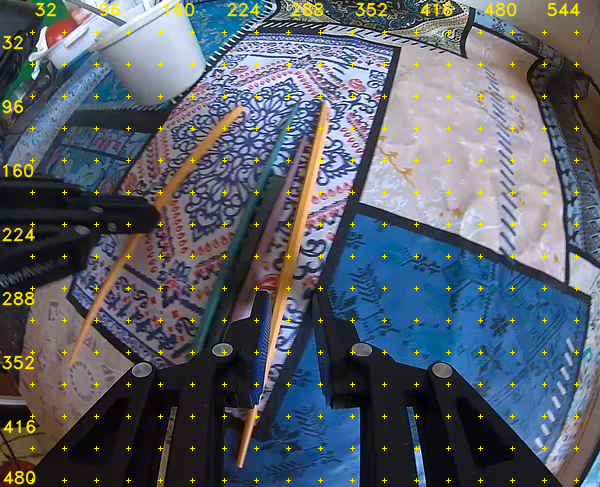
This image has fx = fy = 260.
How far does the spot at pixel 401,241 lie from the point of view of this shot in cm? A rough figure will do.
Somewhere near 13 centimetres.
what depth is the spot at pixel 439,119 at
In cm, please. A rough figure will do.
The spot at pixel 439,119 sits about 16 centimetres away.
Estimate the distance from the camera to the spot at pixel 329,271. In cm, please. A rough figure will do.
Roughly 13 centimetres.
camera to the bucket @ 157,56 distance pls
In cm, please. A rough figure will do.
Roughly 15 centimetres.
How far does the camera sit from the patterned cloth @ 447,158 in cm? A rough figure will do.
Approximately 15 centimetres.
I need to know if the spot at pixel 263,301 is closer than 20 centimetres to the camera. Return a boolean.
True
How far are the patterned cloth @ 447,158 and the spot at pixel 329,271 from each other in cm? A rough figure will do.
Around 11 centimetres.
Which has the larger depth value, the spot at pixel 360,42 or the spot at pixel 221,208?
I think the spot at pixel 360,42.
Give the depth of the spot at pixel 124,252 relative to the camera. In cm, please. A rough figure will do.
It's 15 centimetres away.
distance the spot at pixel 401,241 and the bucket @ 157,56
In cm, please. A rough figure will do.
Close to 23 centimetres.
